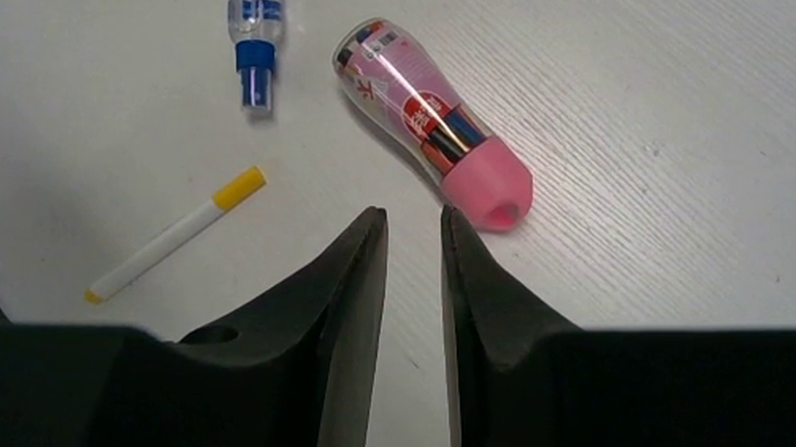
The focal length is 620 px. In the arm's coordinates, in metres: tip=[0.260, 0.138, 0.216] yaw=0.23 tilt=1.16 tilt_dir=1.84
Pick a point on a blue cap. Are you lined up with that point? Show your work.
Blue cap: pixel (254, 56)
Where the gripper would land if it went straight down: (465, 282)
Error right in the picture ≈ -0.121 m
Error up in the picture ≈ 0.128 m
Picture right, in the arm's axes = (cos(yaw), sin(yaw)) = (cos(0.23), sin(0.23)) = (0.974, 0.228)
Picture up, in the arm's axes = (-sin(yaw), cos(yaw)) = (-0.228, 0.974)
Move = error right * picture right + error up * picture up = -0.121 * (0.974, 0.228) + 0.128 * (-0.228, 0.974) = (-0.147, 0.097) m
Goal = tip + move = (0.260, 0.138) + (-0.147, 0.097) = (0.113, 0.235) m
Length of the move = sqrt((-0.147)^2 + 0.097^2) = 0.176 m
Lined up (within 0.02 m)? 0.176 >= 0.02, so no
